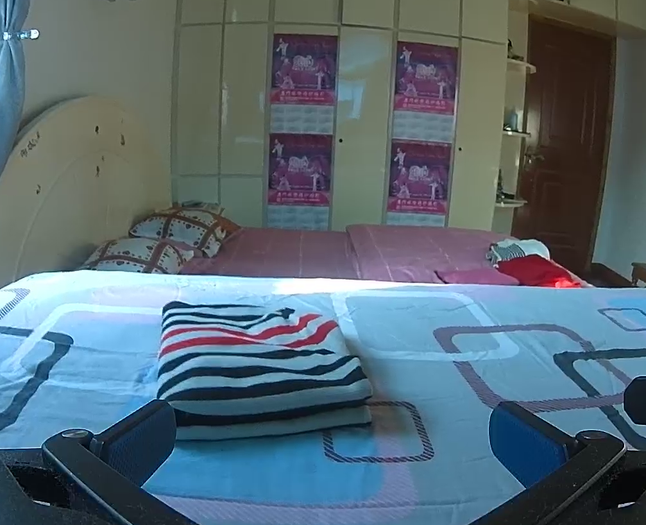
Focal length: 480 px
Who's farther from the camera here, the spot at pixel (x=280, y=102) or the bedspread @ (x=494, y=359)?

the spot at pixel (x=280, y=102)

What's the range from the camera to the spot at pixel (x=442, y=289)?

2.9 ft

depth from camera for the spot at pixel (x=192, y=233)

6.7 ft

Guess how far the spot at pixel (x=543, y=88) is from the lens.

10.9 ft

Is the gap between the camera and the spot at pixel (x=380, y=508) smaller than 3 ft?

yes

